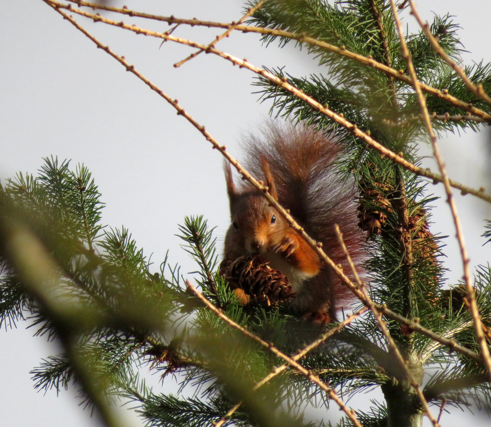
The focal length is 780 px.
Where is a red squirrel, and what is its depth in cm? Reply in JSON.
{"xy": [306, 204], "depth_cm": 82.2}
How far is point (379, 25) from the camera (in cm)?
58.3
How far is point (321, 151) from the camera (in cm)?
82.6
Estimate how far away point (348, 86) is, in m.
0.565
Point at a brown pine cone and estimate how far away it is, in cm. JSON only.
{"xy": [255, 280], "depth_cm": 67.2}
